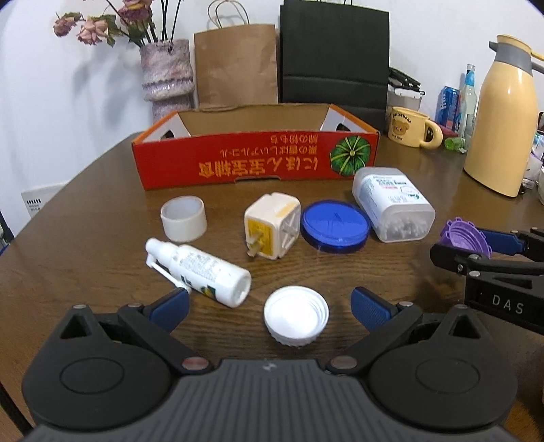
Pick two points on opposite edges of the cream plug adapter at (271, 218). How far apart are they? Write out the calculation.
Actual size: about 5.9 cm
Endpoints: (269, 259), (273, 192)
Apparent size = sqrt((273 - 269)^2 + (259 - 192)^2) = 67 px
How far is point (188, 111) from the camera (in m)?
0.47
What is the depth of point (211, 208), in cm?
28.3
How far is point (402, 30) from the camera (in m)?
0.48
